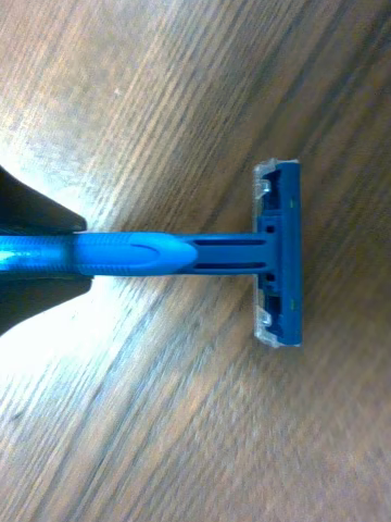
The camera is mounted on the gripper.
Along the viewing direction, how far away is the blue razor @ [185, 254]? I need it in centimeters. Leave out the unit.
7.9
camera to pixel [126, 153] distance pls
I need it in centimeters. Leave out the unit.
10.7
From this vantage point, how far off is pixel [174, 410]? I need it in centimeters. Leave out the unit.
10.7
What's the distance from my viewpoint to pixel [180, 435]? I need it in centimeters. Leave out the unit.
10.7
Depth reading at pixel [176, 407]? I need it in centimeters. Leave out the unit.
10.7
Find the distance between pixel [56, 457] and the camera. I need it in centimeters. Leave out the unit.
11.8
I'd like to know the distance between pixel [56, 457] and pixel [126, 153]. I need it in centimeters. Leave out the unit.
10.0
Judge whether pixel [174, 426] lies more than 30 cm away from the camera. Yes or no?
No.
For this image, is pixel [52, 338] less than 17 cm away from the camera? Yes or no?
Yes.
